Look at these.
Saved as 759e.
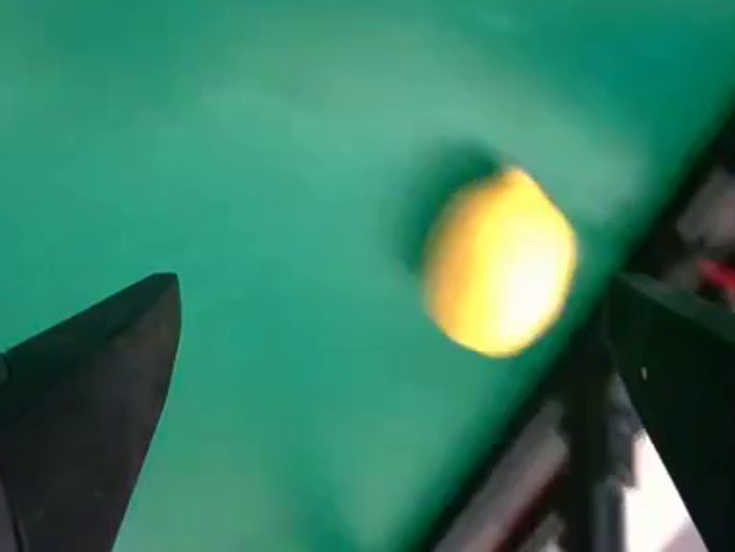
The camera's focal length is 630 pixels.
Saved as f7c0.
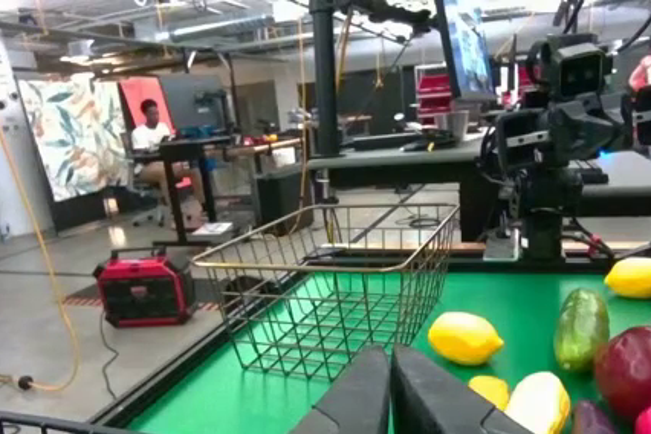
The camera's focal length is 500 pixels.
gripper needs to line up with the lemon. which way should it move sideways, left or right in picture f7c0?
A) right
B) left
A) right
